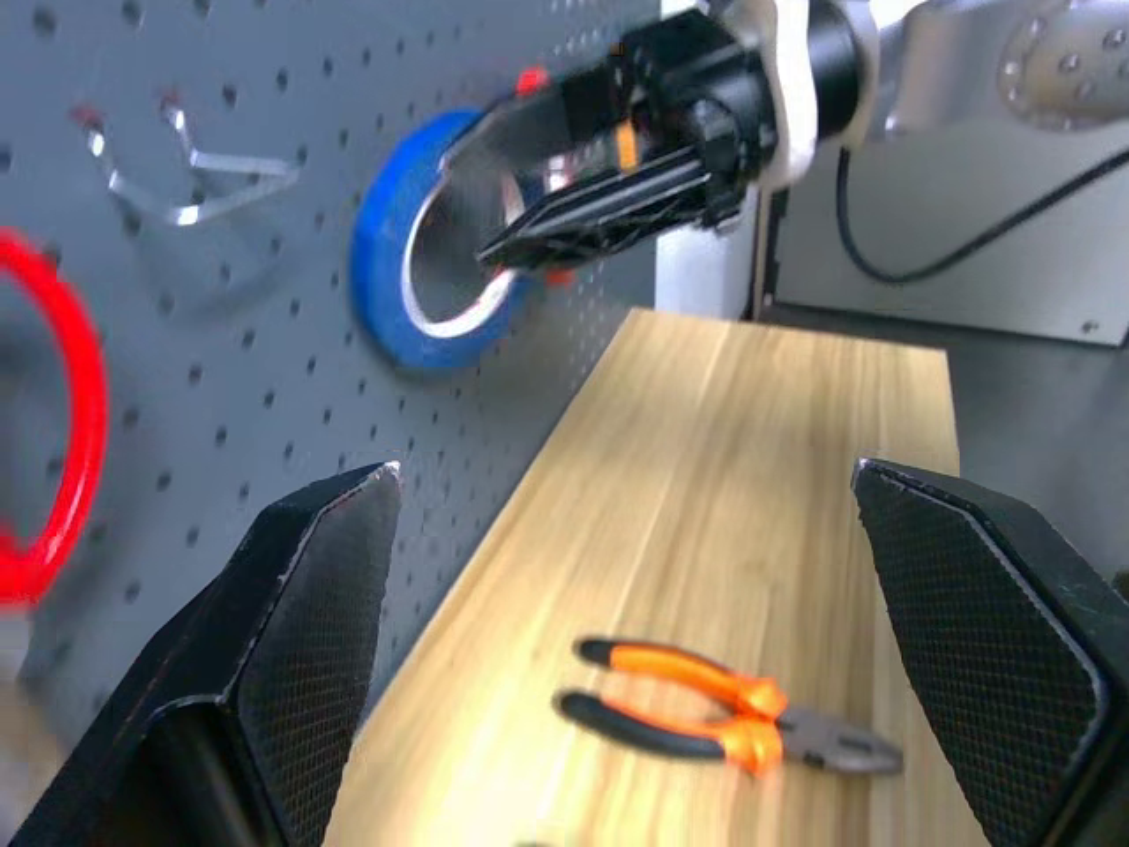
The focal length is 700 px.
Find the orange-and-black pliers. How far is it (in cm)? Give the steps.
Position in the image: (766, 731)
Edge pixels: (721, 759), (748, 677)
Size in pixels = √((748 − 721)² + (759 − 677)²) = 86 px
Real size ≈ 4.1 cm
Distance from the camera = focal length × real size / size in pixels = 700 × 4.1 / 86 = 33.4 cm
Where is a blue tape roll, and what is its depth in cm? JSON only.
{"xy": [410, 177], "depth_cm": 28.7}
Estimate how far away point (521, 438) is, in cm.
50.6
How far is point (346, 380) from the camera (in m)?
0.302
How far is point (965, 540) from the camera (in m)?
0.076
